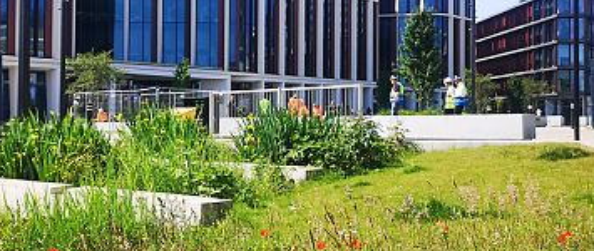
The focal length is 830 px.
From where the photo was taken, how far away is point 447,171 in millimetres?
9633

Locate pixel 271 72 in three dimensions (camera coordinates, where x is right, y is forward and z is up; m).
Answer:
(-2.06, 67.92, 4.32)

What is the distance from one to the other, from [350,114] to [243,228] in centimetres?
841

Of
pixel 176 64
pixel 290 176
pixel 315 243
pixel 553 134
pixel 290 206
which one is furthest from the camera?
pixel 176 64

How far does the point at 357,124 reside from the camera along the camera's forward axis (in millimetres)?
11842

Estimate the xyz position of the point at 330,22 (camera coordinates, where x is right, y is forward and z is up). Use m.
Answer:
(2.99, 74.55, 9.24)

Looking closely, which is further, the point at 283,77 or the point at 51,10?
the point at 283,77

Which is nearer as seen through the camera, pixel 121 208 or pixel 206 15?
pixel 121 208

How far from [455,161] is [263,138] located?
102 inches

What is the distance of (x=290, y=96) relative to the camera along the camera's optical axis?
59.4 ft

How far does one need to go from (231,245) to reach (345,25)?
2834 inches

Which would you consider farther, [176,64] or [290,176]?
[176,64]

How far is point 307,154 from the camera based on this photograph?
1101 centimetres

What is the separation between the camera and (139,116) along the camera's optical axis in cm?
1145

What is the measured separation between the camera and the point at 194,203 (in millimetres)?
6751

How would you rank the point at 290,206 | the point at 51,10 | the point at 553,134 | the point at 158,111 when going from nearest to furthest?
the point at 290,206 → the point at 158,111 → the point at 553,134 → the point at 51,10

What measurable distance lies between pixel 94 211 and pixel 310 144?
5425 millimetres

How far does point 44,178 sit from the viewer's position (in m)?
9.07

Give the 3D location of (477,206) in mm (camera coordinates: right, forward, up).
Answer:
(1381, 6530, -620)

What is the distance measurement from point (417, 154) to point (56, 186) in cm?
704

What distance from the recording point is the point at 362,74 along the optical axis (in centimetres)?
7943

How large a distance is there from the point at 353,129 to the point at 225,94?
9777 mm

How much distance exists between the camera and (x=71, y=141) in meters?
9.70
